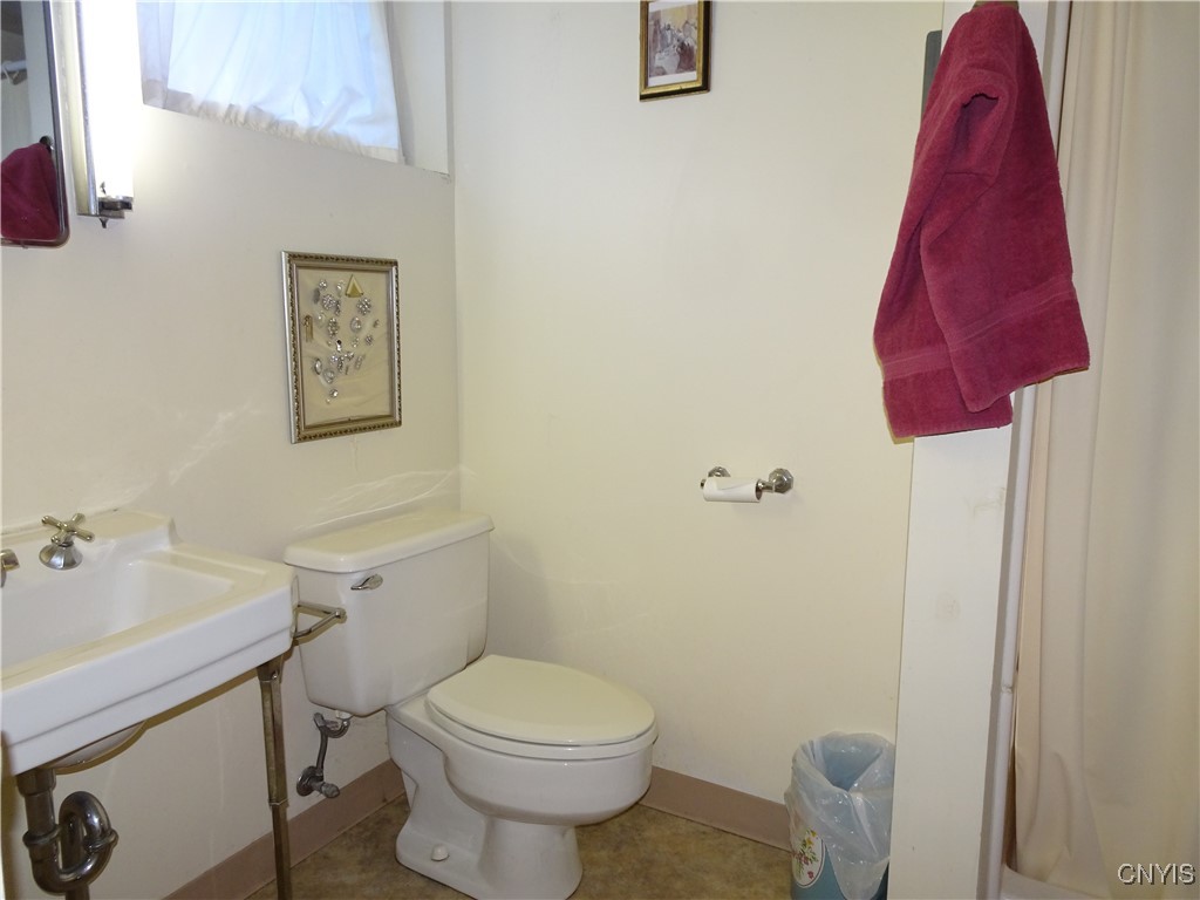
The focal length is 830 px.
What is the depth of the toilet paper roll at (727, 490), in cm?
170.4
